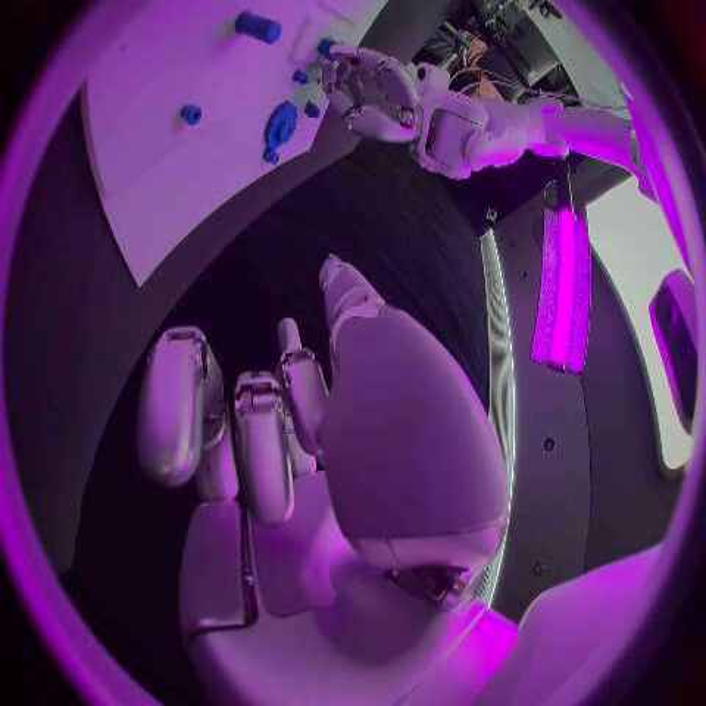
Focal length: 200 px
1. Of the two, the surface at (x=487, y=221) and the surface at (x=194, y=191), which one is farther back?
the surface at (x=487, y=221)
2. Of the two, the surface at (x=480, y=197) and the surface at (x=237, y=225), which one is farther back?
the surface at (x=480, y=197)
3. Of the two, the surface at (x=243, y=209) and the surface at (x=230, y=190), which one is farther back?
the surface at (x=243, y=209)
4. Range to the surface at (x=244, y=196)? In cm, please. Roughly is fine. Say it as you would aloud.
twenty-eight centimetres
